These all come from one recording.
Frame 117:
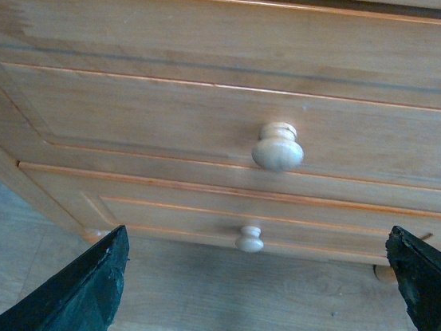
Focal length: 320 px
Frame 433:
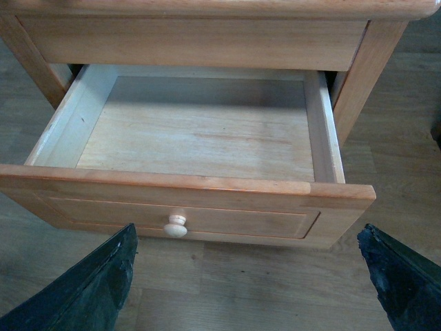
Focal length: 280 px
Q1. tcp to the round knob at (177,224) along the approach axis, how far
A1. Roughly 14.5 centimeters.

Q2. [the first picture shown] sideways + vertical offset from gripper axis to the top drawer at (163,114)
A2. Left 4.1 centimeters, up 0.9 centimeters.

